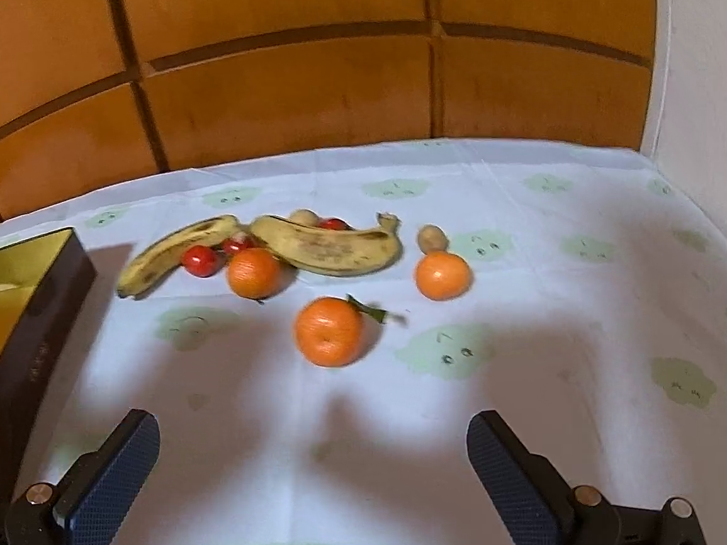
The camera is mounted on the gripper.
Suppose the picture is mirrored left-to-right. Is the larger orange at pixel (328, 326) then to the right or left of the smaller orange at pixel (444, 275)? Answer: right
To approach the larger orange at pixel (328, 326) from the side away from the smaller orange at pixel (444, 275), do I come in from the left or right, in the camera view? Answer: left
